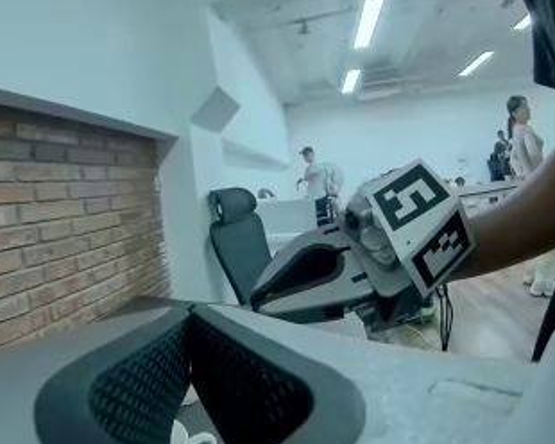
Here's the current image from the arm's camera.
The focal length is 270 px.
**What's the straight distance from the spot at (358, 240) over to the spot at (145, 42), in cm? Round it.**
110cm

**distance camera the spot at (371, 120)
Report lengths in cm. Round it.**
553cm

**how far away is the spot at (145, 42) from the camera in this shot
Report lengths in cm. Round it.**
84cm

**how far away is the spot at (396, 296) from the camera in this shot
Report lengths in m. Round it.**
0.23m

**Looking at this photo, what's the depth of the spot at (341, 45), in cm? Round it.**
394cm

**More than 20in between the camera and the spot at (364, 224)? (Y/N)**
N

